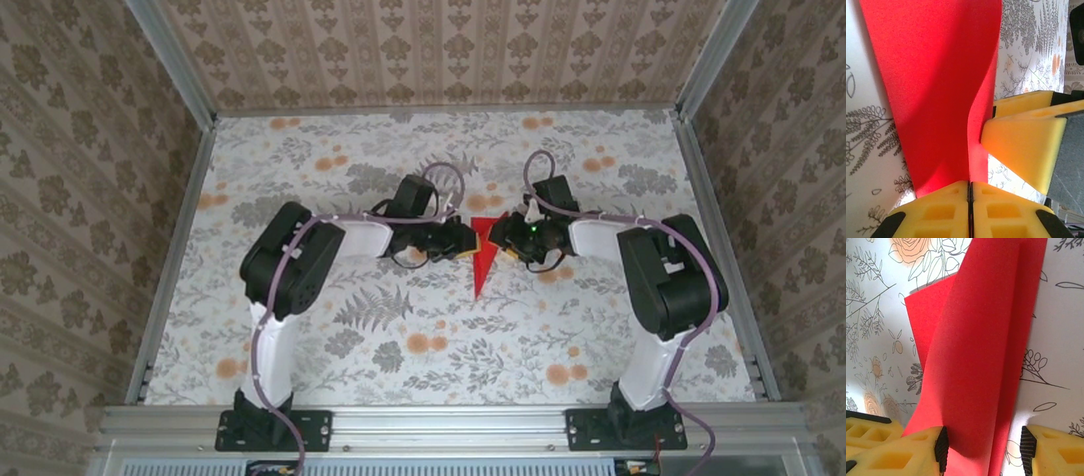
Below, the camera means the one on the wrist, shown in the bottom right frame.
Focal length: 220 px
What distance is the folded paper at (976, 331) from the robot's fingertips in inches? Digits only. 1.9
